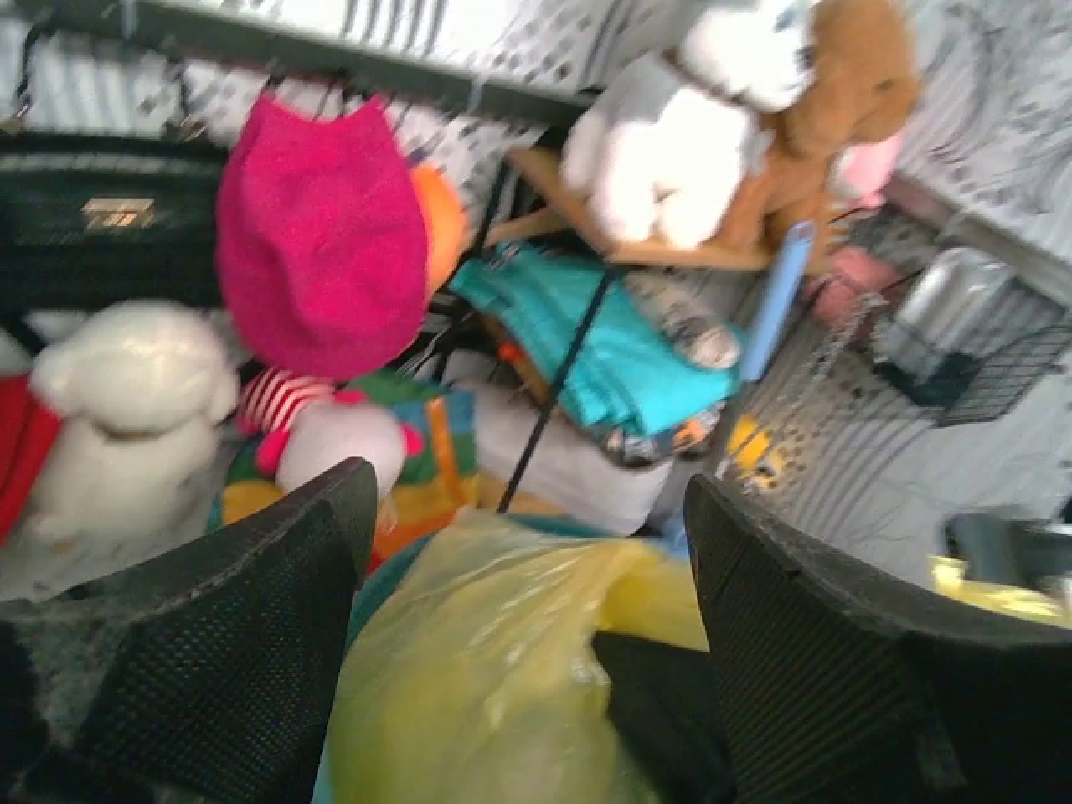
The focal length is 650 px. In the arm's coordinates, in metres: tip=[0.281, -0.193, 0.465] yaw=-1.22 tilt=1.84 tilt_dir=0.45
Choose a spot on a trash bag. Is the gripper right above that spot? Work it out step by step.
Trash bag: pixel (474, 694)
Going straight down, the gripper lands at: (380, 767)
Offset right in the image ~ 0.023 m
Offset up in the image ~ 0.013 m
Image right, in the arm's axes = (cos(yaw), sin(yaw)) = (cos(-1.22), sin(-1.22)) = (0.344, -0.939)
Image up, in the arm's axes = (-sin(yaw), cos(yaw)) = (0.939, 0.344)
Move = offset right * image right + offset up * image up = 0.023 * (0.344, -0.939) + 0.013 * (0.939, 0.344) = (0.020, -0.017) m
Goal = tip + move = (0.281, -0.193) + (0.020, -0.017) = (0.301, -0.210) m
Length of the move = sqrt(0.020**2 + (-0.017)**2) = 0.026 m
Lined up (within 0.02 m)? 0.026 >= 0.02, so no
